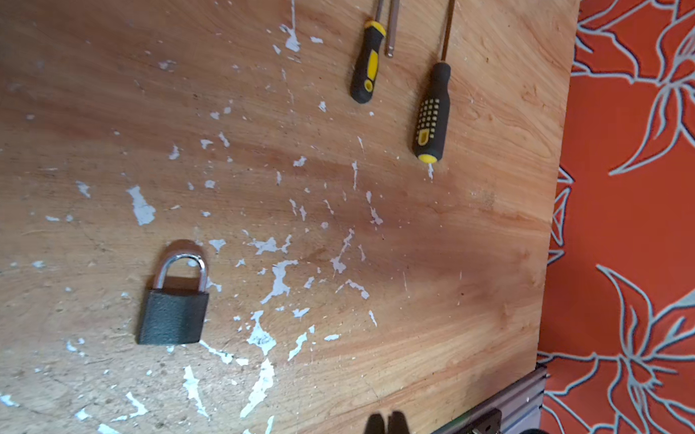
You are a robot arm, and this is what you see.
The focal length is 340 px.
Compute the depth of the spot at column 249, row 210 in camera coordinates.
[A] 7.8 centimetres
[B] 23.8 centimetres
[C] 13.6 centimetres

B

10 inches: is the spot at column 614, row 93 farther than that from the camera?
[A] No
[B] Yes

B

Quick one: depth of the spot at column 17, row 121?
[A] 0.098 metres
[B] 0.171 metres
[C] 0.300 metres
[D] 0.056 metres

B

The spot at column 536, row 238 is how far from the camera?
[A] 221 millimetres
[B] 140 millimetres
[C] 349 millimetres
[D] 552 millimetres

D

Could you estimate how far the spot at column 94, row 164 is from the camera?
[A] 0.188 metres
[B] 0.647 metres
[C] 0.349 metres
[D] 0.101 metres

A

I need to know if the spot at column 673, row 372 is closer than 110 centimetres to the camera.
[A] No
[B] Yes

B

